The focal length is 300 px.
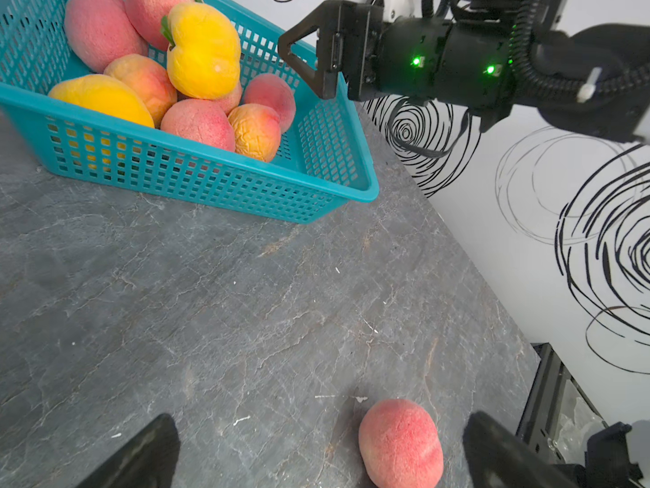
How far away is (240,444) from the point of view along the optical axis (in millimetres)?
248

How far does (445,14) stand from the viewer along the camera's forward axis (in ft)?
0.85

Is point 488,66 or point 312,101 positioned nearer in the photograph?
point 488,66

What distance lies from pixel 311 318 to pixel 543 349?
0.54 m

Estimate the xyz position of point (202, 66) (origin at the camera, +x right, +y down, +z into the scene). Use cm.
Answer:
(-11.5, -15.5, 28.7)

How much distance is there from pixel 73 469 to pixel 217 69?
12.62 inches

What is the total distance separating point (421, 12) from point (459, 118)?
414mm

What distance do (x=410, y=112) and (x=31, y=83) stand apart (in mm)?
644

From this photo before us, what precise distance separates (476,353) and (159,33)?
0.58 meters

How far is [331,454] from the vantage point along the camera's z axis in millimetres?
284

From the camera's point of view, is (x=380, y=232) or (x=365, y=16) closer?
(x=365, y=16)

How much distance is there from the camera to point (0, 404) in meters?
0.19

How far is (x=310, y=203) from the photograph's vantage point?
13.88 inches

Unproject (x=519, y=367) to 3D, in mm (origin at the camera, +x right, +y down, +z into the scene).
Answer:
(341, 204, 527)

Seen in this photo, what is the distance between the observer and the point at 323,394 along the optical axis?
12.22 inches

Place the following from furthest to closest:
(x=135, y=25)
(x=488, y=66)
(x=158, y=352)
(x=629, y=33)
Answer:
(x=135, y=25) > (x=158, y=352) > (x=488, y=66) > (x=629, y=33)

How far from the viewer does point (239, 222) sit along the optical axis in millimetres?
361

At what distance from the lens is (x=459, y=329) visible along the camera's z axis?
48.7 centimetres

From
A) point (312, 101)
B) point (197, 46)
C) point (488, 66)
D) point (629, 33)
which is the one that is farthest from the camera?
point (312, 101)

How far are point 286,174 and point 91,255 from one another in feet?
0.60

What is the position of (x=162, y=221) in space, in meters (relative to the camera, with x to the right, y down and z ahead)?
(-0.168, -0.021, 0.309)

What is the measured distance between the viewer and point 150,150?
0.808 ft

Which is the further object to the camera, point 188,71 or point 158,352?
point 188,71
